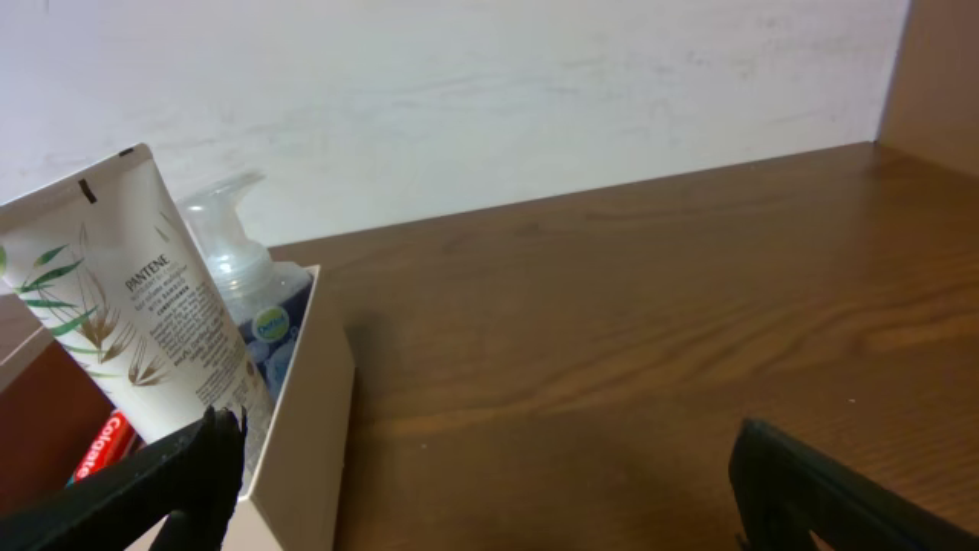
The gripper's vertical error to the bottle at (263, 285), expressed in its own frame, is 6 cm down.
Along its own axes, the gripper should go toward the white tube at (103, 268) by 13 cm left and 0 cm up.
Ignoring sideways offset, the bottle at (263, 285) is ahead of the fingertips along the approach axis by 20 cm.
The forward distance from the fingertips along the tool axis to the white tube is 8 cm.
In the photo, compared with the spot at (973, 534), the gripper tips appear higher.
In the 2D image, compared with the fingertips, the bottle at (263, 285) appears higher.
